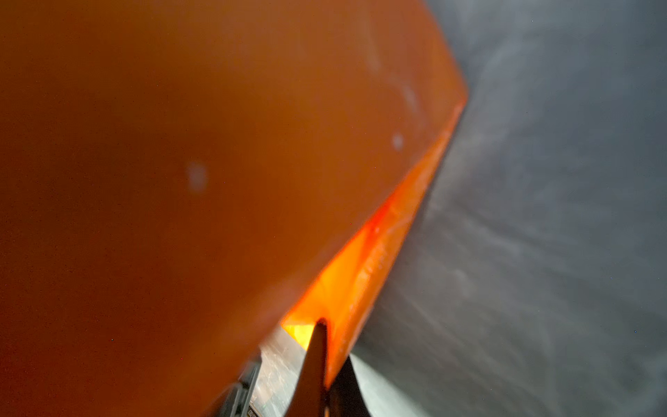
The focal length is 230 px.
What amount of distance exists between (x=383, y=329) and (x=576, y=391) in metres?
0.043

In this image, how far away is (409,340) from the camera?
0.226 feet

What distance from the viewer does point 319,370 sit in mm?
68

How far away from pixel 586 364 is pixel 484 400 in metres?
0.027

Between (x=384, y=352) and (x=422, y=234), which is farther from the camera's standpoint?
(x=384, y=352)

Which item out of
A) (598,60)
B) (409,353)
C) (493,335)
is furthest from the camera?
(409,353)

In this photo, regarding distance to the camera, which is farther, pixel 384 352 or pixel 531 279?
pixel 384 352

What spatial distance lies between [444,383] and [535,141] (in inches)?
2.48

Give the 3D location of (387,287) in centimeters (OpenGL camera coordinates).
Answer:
(1.8, -2.3, -6.8)

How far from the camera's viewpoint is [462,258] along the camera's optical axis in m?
0.049

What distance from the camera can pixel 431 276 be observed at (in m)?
0.056

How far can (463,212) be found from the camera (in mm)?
46

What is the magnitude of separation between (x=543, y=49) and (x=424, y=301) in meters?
0.052

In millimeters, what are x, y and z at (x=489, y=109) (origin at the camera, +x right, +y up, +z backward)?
(26, 14, -38)

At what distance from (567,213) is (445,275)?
25 millimetres

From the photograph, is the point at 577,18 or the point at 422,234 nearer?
the point at 577,18

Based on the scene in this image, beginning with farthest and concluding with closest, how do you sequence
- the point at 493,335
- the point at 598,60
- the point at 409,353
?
the point at 409,353
the point at 493,335
the point at 598,60

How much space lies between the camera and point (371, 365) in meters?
0.088

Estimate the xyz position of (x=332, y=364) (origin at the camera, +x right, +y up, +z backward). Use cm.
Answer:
(0.2, -4.5, -7.0)

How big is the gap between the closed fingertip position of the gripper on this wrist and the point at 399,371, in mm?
31

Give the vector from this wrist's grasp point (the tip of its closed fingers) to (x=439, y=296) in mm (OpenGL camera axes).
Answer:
(29, 29, 38)

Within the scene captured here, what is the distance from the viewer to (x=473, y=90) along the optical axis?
3.9cm

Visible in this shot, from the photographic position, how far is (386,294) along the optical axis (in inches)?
2.72

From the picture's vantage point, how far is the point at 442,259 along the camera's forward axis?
0.173 feet
